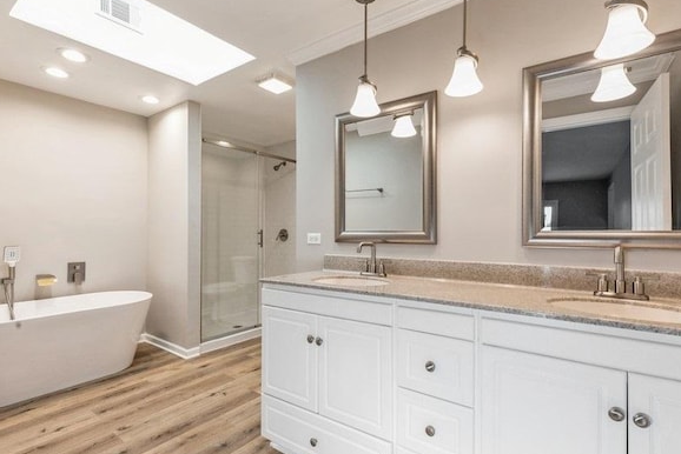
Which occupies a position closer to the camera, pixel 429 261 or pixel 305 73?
pixel 429 261

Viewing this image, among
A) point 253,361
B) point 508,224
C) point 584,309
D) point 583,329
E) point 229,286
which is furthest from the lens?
point 229,286

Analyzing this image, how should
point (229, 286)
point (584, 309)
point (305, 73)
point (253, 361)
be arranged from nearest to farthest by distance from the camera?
1. point (584, 309)
2. point (305, 73)
3. point (253, 361)
4. point (229, 286)

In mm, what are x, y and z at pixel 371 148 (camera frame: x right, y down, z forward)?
(204, -511, 2265)

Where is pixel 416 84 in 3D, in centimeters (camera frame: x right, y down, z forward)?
(45, -85, 208)

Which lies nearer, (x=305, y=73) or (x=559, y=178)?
(x=559, y=178)

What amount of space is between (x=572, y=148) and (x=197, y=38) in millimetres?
2738

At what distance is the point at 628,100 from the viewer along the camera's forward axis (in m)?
1.51

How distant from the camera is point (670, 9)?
4.70 ft

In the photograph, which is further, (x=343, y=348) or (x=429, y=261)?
(x=429, y=261)

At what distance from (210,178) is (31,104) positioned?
5.14ft

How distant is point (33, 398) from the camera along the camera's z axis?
245 cm

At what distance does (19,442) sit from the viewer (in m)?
1.94

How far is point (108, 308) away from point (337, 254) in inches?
75.1

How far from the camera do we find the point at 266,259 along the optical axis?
447cm

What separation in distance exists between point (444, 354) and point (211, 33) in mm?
2309

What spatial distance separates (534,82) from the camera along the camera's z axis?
170 cm

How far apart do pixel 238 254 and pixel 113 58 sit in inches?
90.0

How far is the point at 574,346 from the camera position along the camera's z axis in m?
1.10

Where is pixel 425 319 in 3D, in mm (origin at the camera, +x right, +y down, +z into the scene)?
(346, 375, 1392)

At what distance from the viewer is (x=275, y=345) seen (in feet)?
6.12

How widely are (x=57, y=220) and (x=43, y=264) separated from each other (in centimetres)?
40

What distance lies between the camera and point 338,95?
7.85 feet
